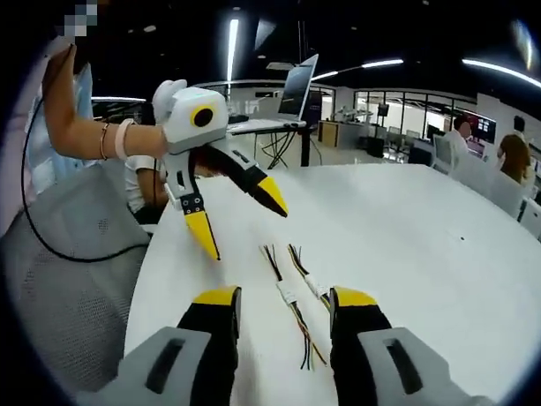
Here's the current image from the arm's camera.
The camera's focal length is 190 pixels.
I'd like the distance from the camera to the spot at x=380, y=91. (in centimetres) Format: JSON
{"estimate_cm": 426.2}

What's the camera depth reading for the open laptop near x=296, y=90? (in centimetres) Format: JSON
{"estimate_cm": 58.5}

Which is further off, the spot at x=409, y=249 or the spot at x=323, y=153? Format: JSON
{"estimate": "spot at x=323, y=153"}

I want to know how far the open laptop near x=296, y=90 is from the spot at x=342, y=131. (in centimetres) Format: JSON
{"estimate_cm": 419.8}

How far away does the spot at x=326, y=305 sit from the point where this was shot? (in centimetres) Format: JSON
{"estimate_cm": 17.6}

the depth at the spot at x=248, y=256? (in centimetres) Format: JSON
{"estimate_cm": 25.7}

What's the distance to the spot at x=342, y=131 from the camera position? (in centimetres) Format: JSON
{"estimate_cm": 415.8}

